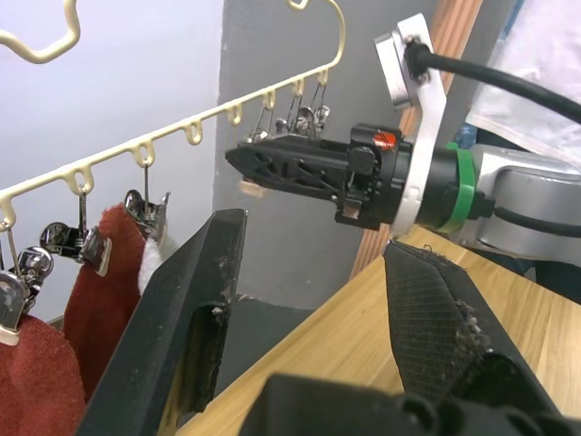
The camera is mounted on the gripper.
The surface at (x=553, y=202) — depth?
18 cm
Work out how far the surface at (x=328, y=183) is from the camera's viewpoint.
20 cm
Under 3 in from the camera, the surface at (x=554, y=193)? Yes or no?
no
